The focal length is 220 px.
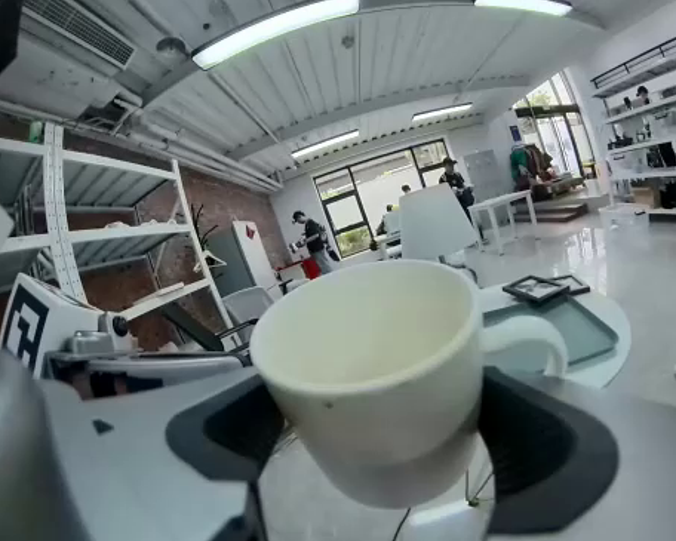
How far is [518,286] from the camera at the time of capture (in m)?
0.503

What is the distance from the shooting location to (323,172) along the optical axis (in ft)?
15.386

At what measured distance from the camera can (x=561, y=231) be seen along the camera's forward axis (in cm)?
234.9

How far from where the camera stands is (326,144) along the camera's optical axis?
3.412m

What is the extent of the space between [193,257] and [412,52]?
140.96 inches

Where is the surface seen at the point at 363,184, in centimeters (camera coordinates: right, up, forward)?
(53.3, 187.1, 464.9)

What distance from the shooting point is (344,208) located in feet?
15.731

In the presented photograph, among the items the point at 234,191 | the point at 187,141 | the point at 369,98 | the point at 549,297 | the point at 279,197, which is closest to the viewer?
the point at 549,297

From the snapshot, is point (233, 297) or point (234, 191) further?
point (234, 191)

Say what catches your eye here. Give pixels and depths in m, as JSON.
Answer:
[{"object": "cup", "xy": [371, 357], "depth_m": 0.103}]

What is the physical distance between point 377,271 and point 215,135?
12.242 feet

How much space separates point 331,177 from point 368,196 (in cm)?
92.2

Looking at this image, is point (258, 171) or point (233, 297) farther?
point (258, 171)

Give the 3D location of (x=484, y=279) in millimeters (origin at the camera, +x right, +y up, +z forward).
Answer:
(1650, -117, 2222)

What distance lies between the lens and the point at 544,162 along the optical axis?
12.245ft

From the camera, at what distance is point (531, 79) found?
2405 mm

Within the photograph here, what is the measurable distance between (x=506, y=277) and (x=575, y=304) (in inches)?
82.71

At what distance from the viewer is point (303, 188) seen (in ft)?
15.699
